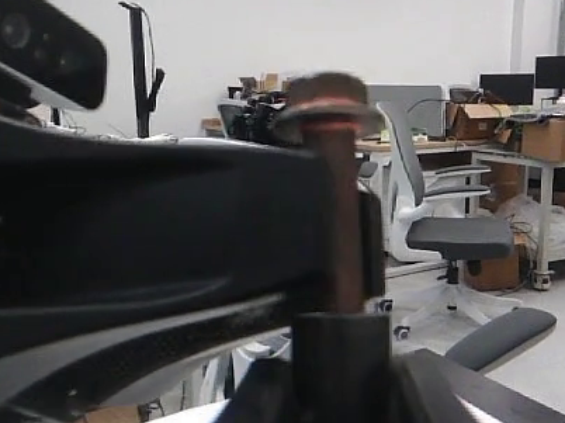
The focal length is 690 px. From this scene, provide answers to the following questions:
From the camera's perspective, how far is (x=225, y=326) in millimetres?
115

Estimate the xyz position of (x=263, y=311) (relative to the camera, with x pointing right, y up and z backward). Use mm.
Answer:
(-3, -16, -111)

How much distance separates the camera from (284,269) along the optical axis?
10.6 centimetres

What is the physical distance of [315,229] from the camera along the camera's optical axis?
0.354 feet

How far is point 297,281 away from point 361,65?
5.341 meters

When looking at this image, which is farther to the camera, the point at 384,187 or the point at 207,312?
the point at 384,187

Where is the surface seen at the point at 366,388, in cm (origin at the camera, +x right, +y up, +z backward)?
(1.3, -2.7, -10.6)

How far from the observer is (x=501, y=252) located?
2.717m

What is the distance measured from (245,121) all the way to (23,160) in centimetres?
209.7

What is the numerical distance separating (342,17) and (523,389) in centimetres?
354.7

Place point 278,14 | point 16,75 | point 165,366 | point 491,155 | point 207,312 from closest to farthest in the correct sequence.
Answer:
point 207,312 → point 165,366 → point 16,75 → point 491,155 → point 278,14

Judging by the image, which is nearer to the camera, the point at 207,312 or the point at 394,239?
the point at 207,312

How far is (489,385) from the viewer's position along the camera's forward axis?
2.504ft

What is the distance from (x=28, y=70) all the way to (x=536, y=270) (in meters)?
3.470

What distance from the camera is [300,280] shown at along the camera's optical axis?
4.21 inches

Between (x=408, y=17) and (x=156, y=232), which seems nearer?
(x=156, y=232)

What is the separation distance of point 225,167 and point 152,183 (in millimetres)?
14

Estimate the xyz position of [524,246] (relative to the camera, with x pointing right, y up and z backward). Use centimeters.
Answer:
(121.2, -17.6, -337.0)

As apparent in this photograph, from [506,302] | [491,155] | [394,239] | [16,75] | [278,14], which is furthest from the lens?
[278,14]

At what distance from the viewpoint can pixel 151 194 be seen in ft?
0.386

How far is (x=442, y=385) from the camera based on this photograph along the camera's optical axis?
0.333 ft

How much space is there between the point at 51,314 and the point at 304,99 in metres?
0.055

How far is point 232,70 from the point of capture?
191.29 inches
